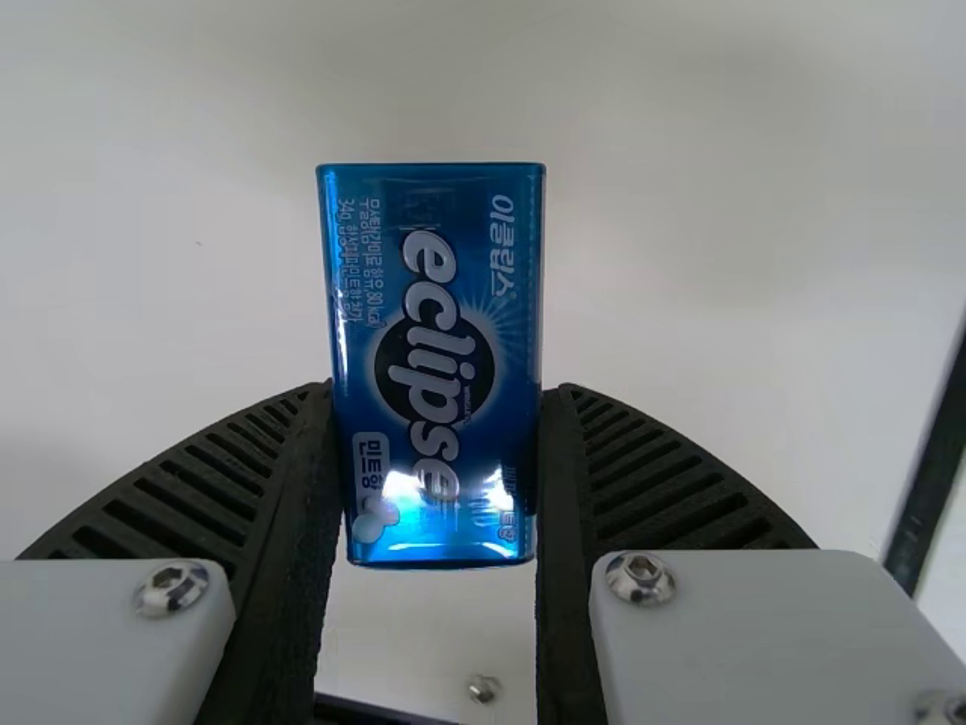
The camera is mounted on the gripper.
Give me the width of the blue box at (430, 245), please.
roughly 3.6cm
